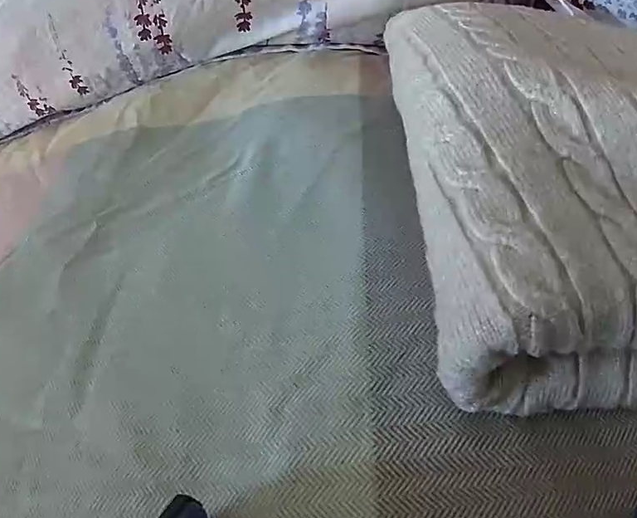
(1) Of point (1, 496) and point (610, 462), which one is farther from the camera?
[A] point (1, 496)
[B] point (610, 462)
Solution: A
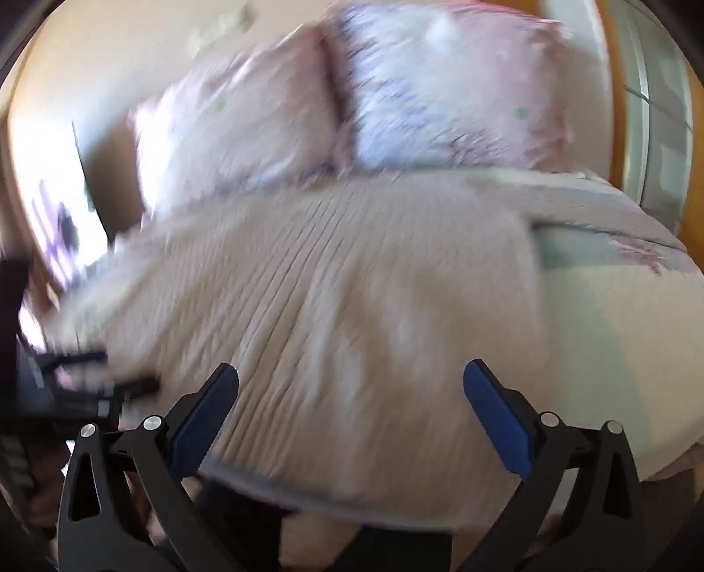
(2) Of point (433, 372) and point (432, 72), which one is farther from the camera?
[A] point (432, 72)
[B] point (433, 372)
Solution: A
